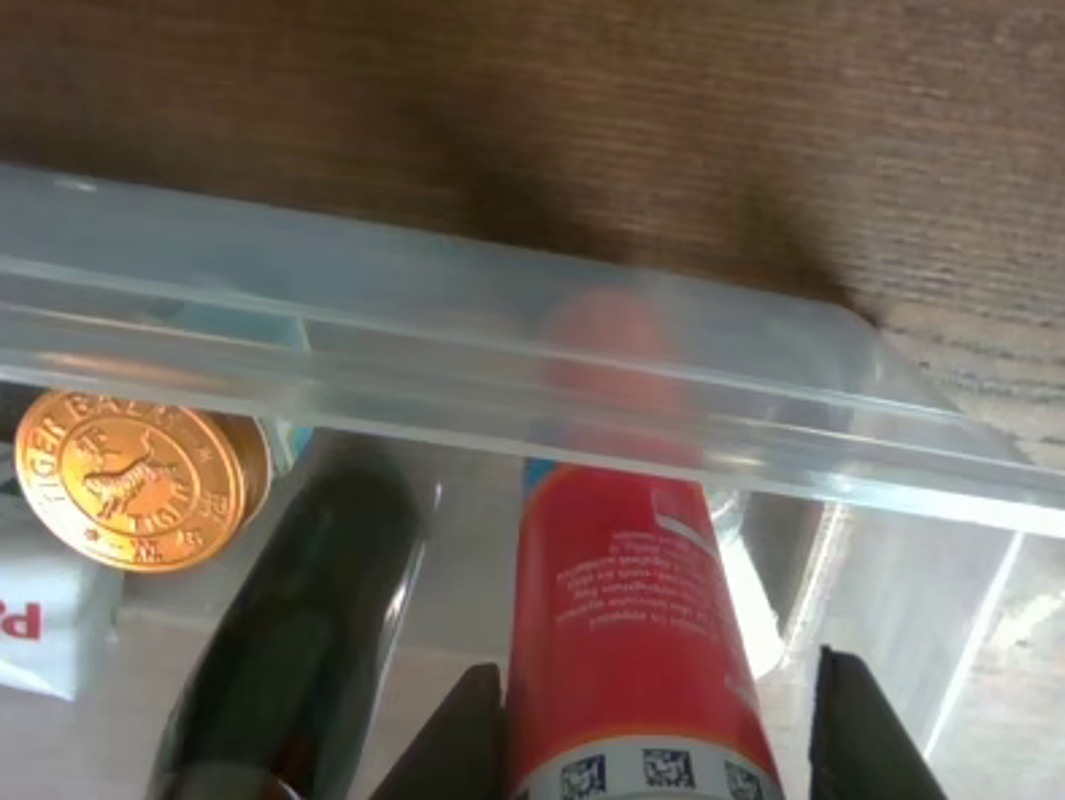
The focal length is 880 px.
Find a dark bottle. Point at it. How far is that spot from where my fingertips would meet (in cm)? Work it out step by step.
Where the fingertips would meet: at (606, 714), depth ≈ 9.5 cm
Dark bottle: at (271, 717), depth ≈ 14.6 cm
Forward = object depth - fingertip depth = 14.6 - 9.5 = 5.1 cm
Right of the fingertips ≈ -5.6 cm
Down from the fingertips ≈ 1.9 cm
Distance = sqrt(forward^2 + right^2 + down^2) = sqrt(5.1^2 + (-5.6)^2 + 1.9^2) = 7.8 cm
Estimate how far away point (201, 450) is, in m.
0.148
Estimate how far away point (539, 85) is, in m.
0.176
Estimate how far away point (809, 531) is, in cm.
22.1
